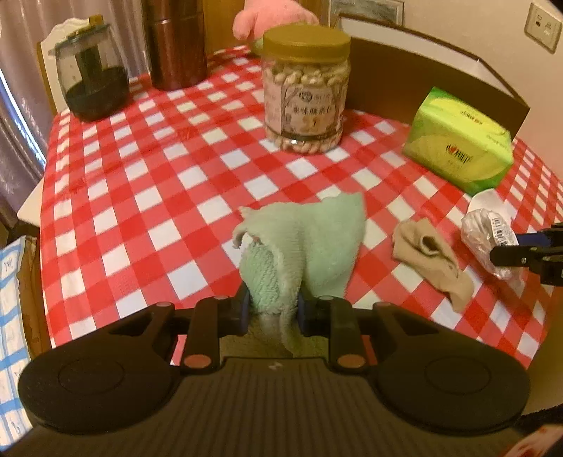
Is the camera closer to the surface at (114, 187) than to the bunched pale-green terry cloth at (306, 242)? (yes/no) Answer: No
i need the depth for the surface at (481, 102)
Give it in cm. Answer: It's about 26.9 centimeters away.
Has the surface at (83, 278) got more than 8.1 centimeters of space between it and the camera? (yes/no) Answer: Yes
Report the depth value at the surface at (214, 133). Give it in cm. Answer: The depth is 32.6 centimeters.
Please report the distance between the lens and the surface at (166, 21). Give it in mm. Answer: The depth is 307 millimeters.
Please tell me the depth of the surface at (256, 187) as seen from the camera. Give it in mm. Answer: The depth is 272 millimeters.
